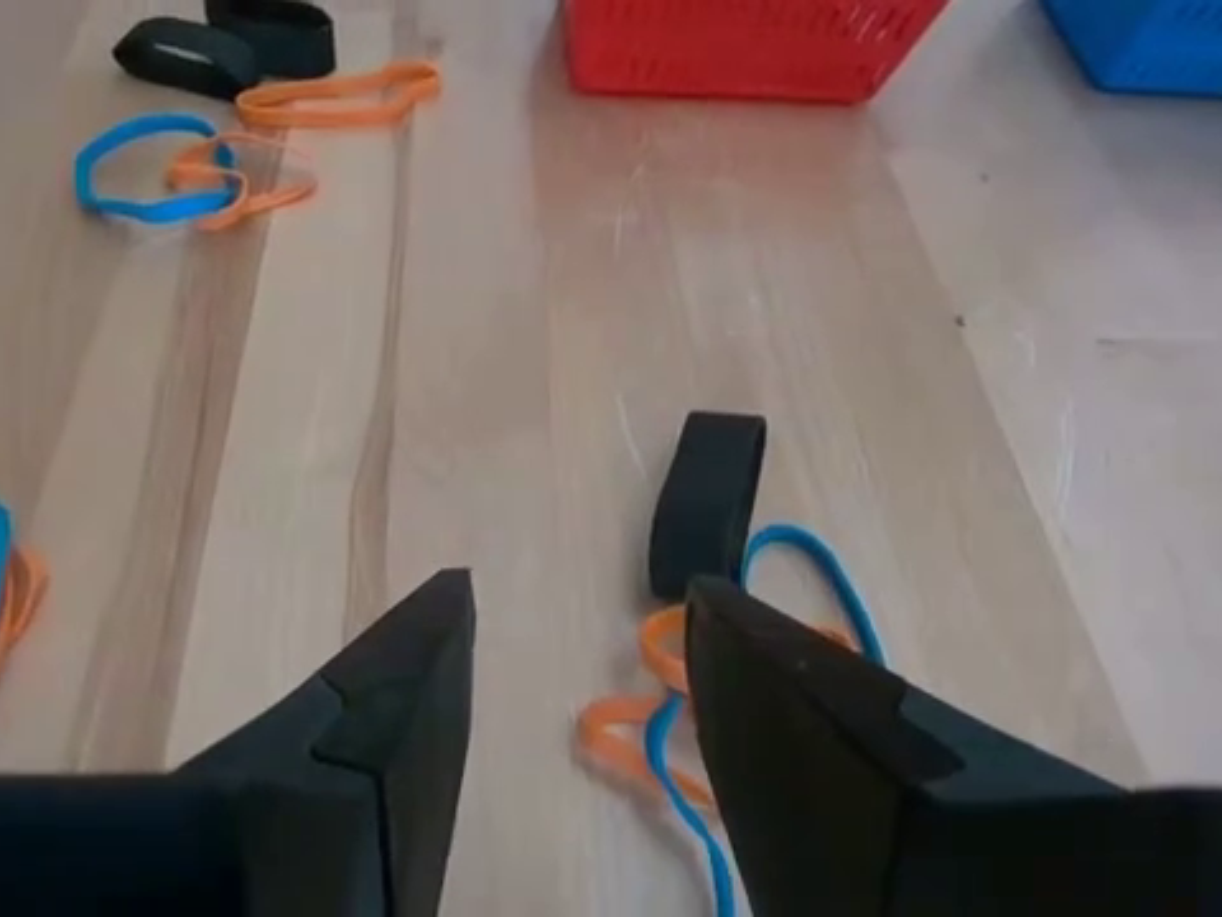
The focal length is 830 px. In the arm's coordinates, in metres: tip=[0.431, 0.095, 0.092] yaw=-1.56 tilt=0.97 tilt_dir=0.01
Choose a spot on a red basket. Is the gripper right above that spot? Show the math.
Red basket: pixel (749, 49)
Going straight down, the gripper lands at: (554, 790)
Offset right in the image ~ 0.081 m
Offset up in the image ~ 0.267 m
Image right, in the arm's axes = (cos(yaw), sin(yaw)) = (cos(-1.56), sin(-1.56)) = (0.011, -1.000)
Image up, in the arm's axes = (-sin(yaw), cos(yaw)) = (1.000, 0.011)
Move = offset right * image right + offset up * image up = 0.081 * (0.011, -1.000) + 0.267 * (1.000, 0.011) = (0.268, -0.078) m
New position = tip + move = (0.431, 0.095) + (0.268, -0.078) = (0.699, 0.017) m
Distance to move = sqrt(0.268**2 + (-0.078)**2) = 0.279 m
Lined up (within 0.02 m)? 0.279 >= 0.02, so no
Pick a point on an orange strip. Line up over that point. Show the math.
Orange strip: pixel (411, 77)
Going straight down, the gripper lands at: (554, 790)
Offset right in the image ~ -0.052 m
Offset up in the image ~ 0.272 m
Image right, in the arm's axes = (cos(yaw), sin(yaw)) = (cos(-1.56), sin(-1.56)) = (0.011, -1.000)
Image up, in the arm's axes = (-sin(yaw), cos(yaw)) = (1.000, 0.011)
Move = offset right * image right + offset up * image up = -0.052 * (0.011, -1.000) + 0.272 * (1.000, 0.011) = (0.271, 0.055) m
New position = tip + move = (0.431, 0.095) + (0.271, 0.055) = (0.702, 0.150) m
Distance to move = sqrt(0.271**2 + 0.055**2) = 0.277 m
Already lined up (within 0.02 m)? 0.277 >= 0.02, so no
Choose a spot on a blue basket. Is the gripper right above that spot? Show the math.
Blue basket: pixel (1157, 47)
Going straight down, the gripper lands at: (554, 790)
Offset right in the image ~ 0.257 m
Offset up in the image ~ 0.293 m
Image right, in the arm's axes = (cos(yaw), sin(yaw)) = (cos(-1.56), sin(-1.56)) = (0.011, -1.000)
Image up, in the arm's axes = (-sin(yaw), cos(yaw)) = (1.000, 0.011)
Move = offset right * image right + offset up * image up = 0.257 * (0.011, -1.000) + 0.293 * (1.000, 0.011) = (0.296, -0.254) m
New position = tip + move = (0.431, 0.095) + (0.296, -0.254) = (0.727, -0.159) m
Distance to move = sqrt(0.296**2 + (-0.254)**2) = 0.390 m
Lined up (within 0.02 m)? 0.390 >= 0.02, so no
